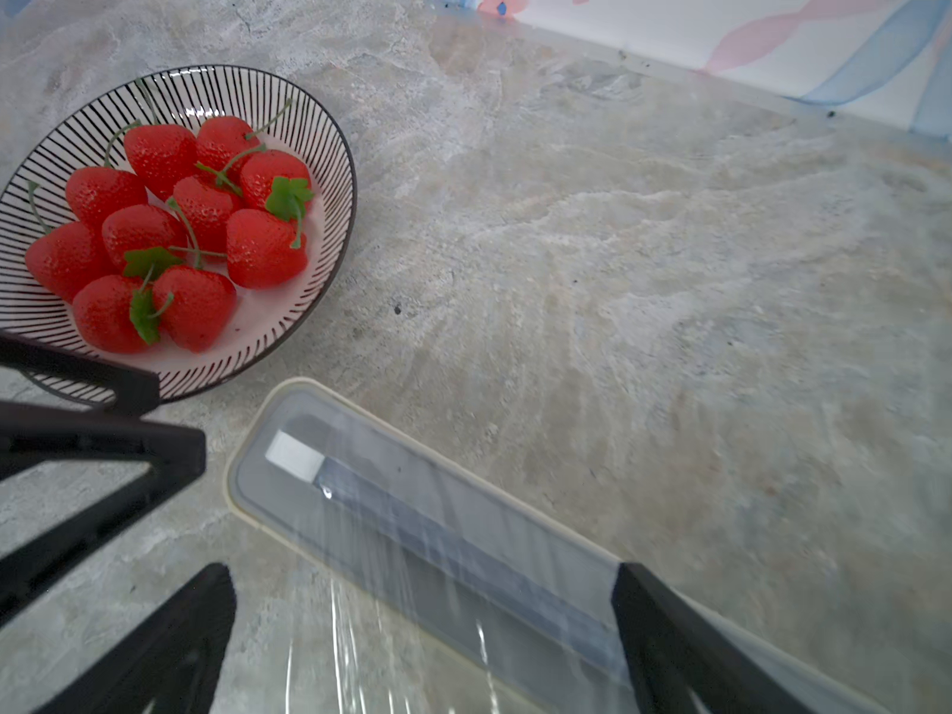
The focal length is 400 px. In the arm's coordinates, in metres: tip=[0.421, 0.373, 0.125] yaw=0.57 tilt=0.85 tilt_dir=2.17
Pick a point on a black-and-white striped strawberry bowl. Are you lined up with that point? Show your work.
Black-and-white striped strawberry bowl: at (200, 93)
Going straight down, the gripper lands at: (443, 559)
Gap right in the image ≈ -0.154 m
Gap up in the image ≈ 0.256 m
Image right, in the arm's axes = (cos(yaw), sin(yaw)) = (cos(0.57), sin(0.57)) = (0.842, 0.540)
Image up, in the arm's axes = (-sin(yaw), cos(yaw)) = (-0.540, 0.842)
Move = gap right × image right + gap up × image up = -0.154 × (0.842, 0.540) + 0.256 × (-0.540, 0.842) = (-0.268, 0.132) m
Goal = tip + move = (0.421, 0.373) + (-0.268, 0.132) = (0.153, 0.505) m
Length of the move = √((-0.268)² + 0.132²) = 0.299 m
Lined up (within 0.02 m)? 0.299 ≥ 0.02, so no
